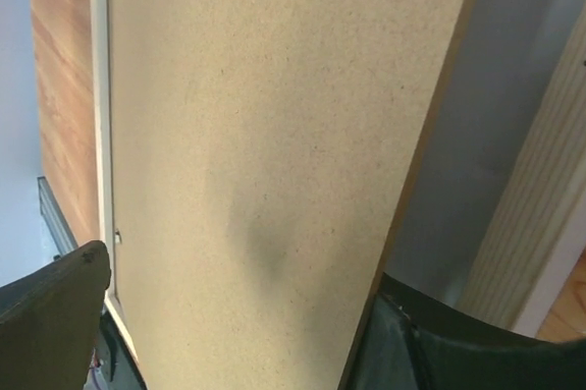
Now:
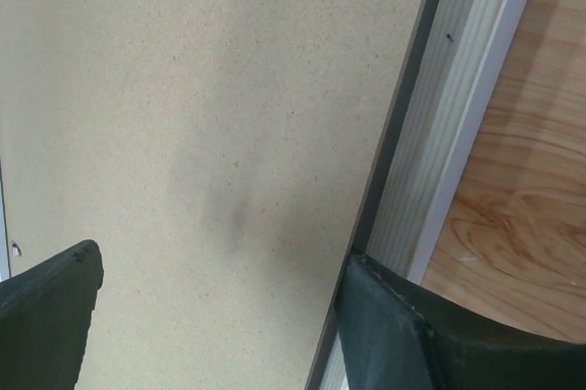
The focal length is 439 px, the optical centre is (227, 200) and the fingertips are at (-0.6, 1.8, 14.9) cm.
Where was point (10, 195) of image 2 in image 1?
[117, 185]
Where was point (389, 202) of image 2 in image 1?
[488, 256]
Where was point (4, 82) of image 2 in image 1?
[118, 82]
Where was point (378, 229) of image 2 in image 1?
[473, 284]
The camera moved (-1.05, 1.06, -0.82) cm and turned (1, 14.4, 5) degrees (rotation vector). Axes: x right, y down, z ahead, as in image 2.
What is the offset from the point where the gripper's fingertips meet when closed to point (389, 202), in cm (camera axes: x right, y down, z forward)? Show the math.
Same point in image 1: (488, 256)
Lens distortion: small
With the camera's turn undone = (488, 256) rotated by (-1, -14.4, -5) degrees = (360, 241)
Disparity in y = 241 - 202 = 39 px
Pixels from centre = 241 - 200 = 41 px
Depth = (focal length · move down - pixels from centre · move ahead) / disparity = (439 · 1.06 - 41 · (-0.82)) / 39 = (465.34 - (-33.62)) / 39 = 498.96 / 39 = 12.8 cm
Right of the camera = (x - centre x) · depth / focal length = (389 - 227) · 12.8 / 439 = 4.7 cm
Down from the camera = (y - centre y) · depth / focal length = (202 - 200) · 12.8 / 439 = 0.1 cm
Offset = (right, down, depth) - fingertips = (4.7, 0.1, 12.8) - (-0.6, 1.8, 14.9) = (5.3, -1.7, -2.1) cm
Between the fingers? no
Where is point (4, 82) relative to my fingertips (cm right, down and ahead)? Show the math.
Same point in image 1: (118, 82)
Lens distortion: small, but there's too little parallax to triangulate reliably
Estimated depth ≈ 30.6 cm
Right of the camera ≈ -15.7 cm
Down from the camera ≈ -8.3 cm
Offset = (right, down, depth) - fingertips = (-15.7, -8.3, 30.6) - (-0.6, 1.8, 14.9) = (-15.1, -10.1, 15.7) cm
Between the fingers? no
